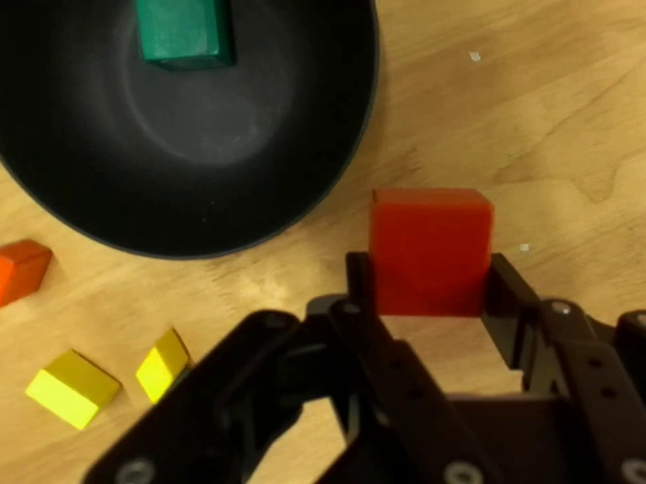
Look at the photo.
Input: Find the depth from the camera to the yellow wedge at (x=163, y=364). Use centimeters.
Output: 26.8 centimeters
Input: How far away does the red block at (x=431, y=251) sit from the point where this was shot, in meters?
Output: 0.148 meters
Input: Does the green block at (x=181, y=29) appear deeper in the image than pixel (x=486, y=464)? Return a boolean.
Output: true
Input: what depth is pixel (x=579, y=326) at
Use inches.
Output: 4.5 inches
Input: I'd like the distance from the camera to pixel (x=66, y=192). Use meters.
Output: 0.227 meters
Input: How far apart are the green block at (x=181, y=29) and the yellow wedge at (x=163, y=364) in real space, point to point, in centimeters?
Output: 16.8 centimeters
